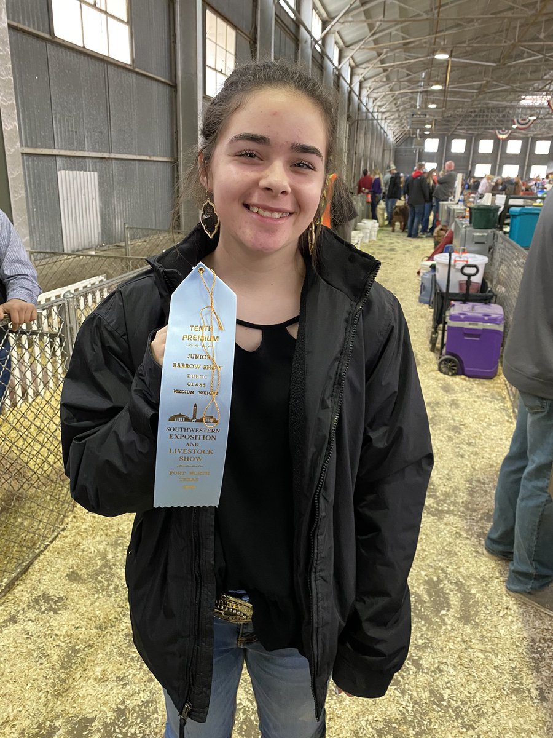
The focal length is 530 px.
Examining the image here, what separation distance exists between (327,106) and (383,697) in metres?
1.94

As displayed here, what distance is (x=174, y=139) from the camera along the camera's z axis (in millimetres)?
8289

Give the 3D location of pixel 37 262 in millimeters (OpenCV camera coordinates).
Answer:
(-2460, -1099, 5438)

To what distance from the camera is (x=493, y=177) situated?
65.9 ft

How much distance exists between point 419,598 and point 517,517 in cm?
56

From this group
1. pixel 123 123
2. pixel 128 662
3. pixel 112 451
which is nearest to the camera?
pixel 112 451

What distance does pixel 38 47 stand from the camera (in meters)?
5.17

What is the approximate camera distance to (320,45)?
1412 centimetres

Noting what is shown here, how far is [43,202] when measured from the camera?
5.62m

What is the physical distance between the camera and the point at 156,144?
782 centimetres

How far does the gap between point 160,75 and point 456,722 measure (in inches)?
325

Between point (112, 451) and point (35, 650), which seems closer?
point (112, 451)

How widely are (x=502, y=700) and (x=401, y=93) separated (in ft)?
89.3

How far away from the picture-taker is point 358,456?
1.03m

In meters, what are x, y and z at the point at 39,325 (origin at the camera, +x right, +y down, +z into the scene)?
(-1.69, -0.31, 3.78)

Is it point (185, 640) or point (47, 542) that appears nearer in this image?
point (185, 640)

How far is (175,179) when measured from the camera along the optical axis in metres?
8.48

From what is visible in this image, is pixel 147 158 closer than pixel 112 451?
No

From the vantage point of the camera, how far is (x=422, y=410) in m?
1.08

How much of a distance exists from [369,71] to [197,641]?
2345cm

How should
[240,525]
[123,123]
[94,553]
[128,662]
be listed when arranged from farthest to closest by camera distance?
[123,123], [94,553], [128,662], [240,525]

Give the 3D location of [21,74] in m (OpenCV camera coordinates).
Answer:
(-2.43, -2.80, 5.03)

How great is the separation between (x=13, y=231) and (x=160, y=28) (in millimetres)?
6319
